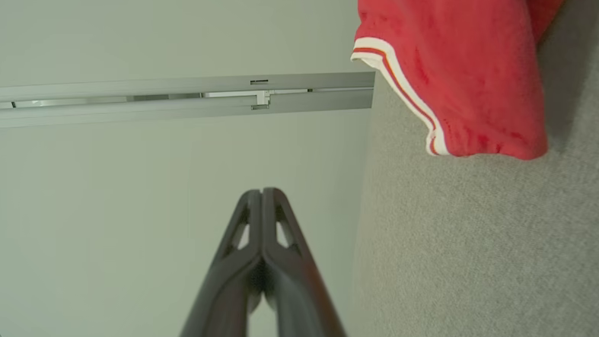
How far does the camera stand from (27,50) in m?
0.49

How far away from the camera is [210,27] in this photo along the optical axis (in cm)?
52.8

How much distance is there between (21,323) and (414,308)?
81.1 cm

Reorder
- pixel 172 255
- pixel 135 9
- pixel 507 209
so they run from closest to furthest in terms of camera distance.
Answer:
pixel 507 209, pixel 135 9, pixel 172 255

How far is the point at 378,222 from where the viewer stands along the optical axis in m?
0.31

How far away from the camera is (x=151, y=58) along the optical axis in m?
0.53

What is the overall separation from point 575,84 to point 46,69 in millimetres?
602

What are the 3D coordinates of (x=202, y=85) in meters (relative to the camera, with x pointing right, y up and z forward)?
(-0.147, 0.128, 0.560)

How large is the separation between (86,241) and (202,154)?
27.7 centimetres

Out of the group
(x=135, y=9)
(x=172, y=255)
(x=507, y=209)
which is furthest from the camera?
(x=172, y=255)

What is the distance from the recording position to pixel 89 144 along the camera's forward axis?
1.831 feet

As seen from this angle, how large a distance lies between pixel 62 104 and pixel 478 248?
1.881ft

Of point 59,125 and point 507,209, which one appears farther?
point 59,125

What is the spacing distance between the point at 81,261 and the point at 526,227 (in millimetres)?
713

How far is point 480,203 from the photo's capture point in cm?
19.1

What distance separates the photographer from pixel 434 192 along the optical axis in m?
0.23

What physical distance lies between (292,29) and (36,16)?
0.36 metres

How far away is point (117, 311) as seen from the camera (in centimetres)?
72.0

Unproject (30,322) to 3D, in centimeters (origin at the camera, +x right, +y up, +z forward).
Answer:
(-55.1, -31.8, 69.5)

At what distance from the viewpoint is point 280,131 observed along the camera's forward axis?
62.4 cm

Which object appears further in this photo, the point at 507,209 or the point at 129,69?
the point at 129,69

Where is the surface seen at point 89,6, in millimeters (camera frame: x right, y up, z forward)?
(-290, 226, 483)

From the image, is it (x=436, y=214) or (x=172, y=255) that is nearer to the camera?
(x=436, y=214)
